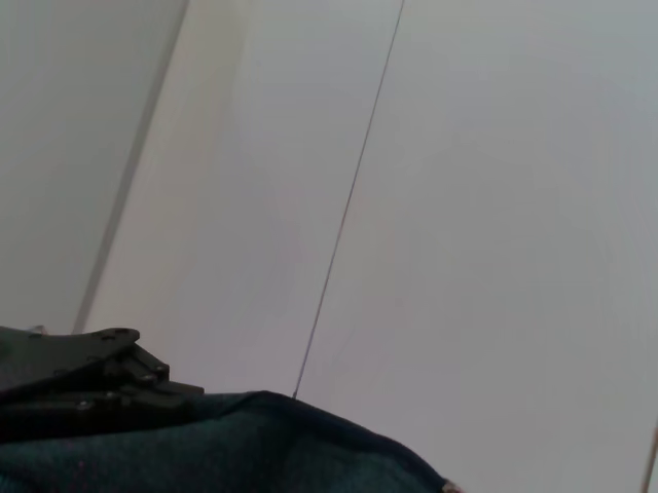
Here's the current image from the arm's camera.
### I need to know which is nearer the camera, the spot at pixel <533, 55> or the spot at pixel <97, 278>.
the spot at pixel <533, 55>

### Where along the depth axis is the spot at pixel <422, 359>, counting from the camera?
57.2 centimeters

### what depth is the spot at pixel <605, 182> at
48.0 centimeters

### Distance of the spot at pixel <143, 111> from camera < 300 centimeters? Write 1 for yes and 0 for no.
1

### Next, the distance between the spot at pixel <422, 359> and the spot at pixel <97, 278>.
83.6 centimeters

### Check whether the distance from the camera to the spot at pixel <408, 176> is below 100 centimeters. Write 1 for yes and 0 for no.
1

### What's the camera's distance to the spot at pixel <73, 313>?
118.9 centimeters

